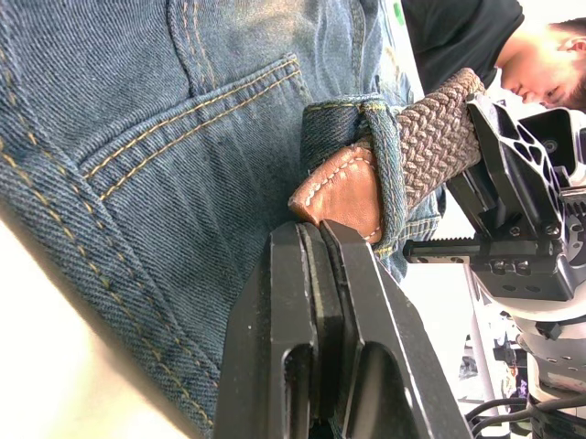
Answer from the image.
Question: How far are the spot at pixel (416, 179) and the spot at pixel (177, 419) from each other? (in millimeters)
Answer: 103 millimeters or so.

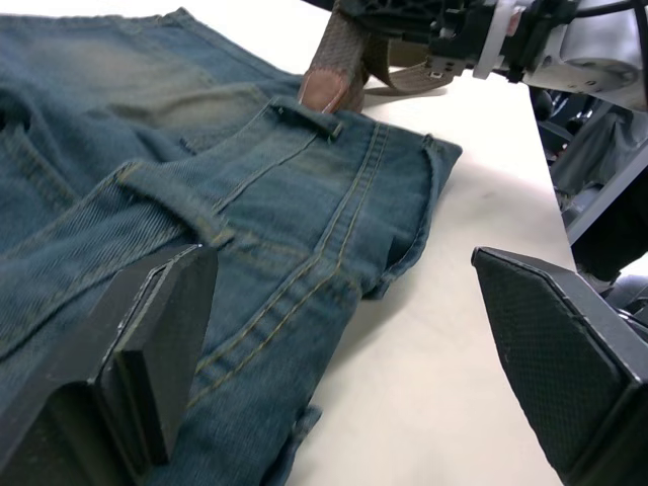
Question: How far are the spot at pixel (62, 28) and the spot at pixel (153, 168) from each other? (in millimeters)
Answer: 232 millimeters or so.

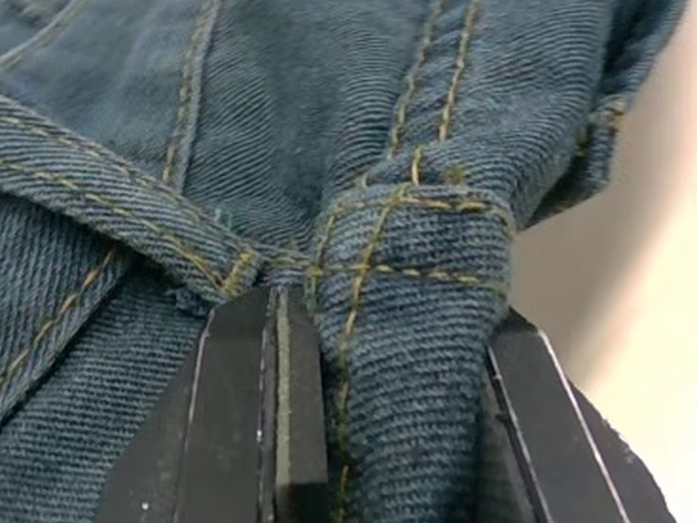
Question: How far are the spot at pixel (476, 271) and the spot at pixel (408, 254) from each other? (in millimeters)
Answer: 7 millimeters or so.

